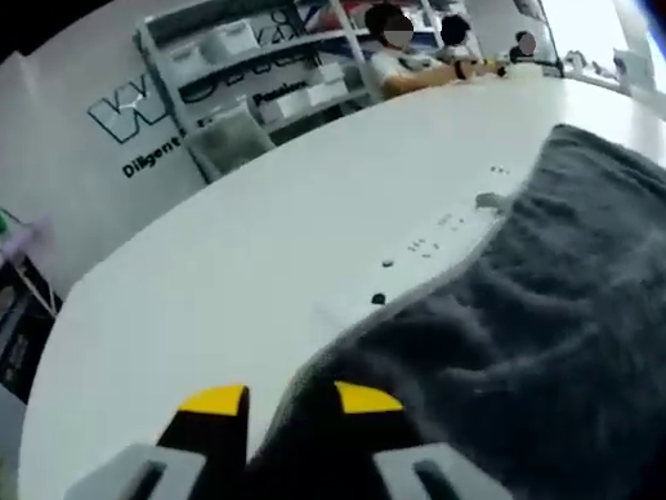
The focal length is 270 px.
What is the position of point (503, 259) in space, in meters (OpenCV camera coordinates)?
(0.116, 0.005, 0.157)

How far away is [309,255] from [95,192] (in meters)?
2.241

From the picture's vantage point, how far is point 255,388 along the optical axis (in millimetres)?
146

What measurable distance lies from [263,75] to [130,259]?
233.0 centimetres

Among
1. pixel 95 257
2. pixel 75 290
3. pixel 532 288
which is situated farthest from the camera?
pixel 95 257

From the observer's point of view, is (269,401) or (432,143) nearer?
(269,401)

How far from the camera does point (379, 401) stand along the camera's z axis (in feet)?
0.291

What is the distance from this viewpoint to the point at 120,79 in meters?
1.314

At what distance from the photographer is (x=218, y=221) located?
1.271 feet

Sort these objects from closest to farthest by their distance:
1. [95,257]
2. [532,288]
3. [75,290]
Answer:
[532,288] → [75,290] → [95,257]

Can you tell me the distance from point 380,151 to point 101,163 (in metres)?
2.202

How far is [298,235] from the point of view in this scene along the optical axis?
0.275 metres

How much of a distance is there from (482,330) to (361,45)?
10.694ft

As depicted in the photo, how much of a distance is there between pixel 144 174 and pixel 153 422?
2232 millimetres

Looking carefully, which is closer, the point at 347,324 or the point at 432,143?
the point at 347,324

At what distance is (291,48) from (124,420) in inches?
110.43

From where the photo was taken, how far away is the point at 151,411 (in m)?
0.141

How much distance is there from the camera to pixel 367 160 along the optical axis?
1.274 feet

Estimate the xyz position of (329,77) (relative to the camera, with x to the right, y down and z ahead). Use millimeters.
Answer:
(9, -1398, 1883)

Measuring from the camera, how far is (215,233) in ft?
1.147

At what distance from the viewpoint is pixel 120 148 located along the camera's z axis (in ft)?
5.034

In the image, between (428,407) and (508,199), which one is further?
(508,199)

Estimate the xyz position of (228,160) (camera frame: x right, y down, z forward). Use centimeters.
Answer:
(-49.4, -43.9, 118.8)
